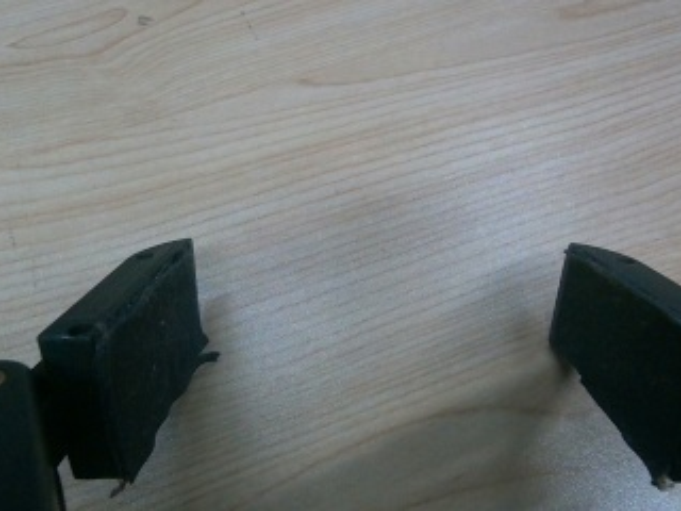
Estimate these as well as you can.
(1) What's the depth of the surface at [428, 448] in this frame (metres)?
Solution: 0.091
(2) So how far away from us is the surface at [81, 62] in this picture (metres)?
Solution: 0.139
(3) Please compute the straight-line distance between the surface at [81, 62] and the surface at [571, 135]. [metres]
Solution: 0.145
(4) Find the depth of the surface at [526, 203]. [metres]
Solution: 0.118
(5) Depth to the surface at [571, 135], please. [metres]
Solution: 0.127
(6) From the camera, how far is the surface at [54, 107] (metres)?
Solution: 0.131
(7) Tell me how far it is between the surface at [54, 107] and the surface at [205, 167]. [metres]
Solution: 0.051
